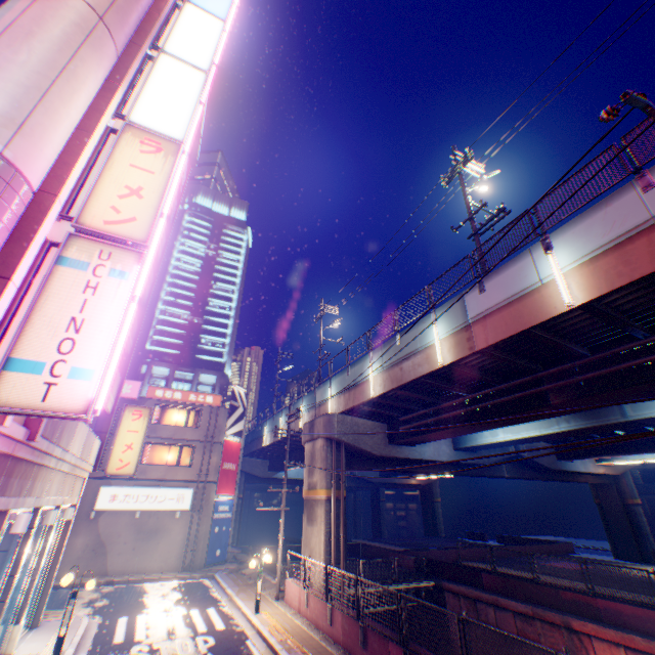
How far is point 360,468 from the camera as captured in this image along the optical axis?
20.9 metres

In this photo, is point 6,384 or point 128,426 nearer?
point 6,384

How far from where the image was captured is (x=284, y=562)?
25.6m

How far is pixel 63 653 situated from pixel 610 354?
20.2m

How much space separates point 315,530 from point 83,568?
52.1ft

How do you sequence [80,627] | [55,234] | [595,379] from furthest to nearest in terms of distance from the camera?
[80,627] → [595,379] → [55,234]

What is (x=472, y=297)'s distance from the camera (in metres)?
12.3

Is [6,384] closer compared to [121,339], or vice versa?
[6,384]

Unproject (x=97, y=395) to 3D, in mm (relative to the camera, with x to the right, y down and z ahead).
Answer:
(-3807, 1128, 5426)

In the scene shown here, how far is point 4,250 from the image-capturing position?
496 centimetres

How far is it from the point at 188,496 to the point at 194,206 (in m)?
62.6

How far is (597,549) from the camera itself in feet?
127

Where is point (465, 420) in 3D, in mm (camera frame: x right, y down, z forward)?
(6587, 4432, 15672)

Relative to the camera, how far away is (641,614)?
1255 cm

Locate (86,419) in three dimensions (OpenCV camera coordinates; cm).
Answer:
(-399, 152, 542)

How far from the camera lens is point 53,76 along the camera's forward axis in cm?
581

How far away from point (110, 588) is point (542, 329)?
1029 inches

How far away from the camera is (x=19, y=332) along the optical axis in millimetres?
5289

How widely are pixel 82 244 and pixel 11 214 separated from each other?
1297 mm

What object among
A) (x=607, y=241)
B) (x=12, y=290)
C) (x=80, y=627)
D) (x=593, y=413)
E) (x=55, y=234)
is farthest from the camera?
(x=593, y=413)

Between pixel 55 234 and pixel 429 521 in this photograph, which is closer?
pixel 55 234

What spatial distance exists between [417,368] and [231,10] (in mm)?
16113

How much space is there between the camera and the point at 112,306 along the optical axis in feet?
19.9
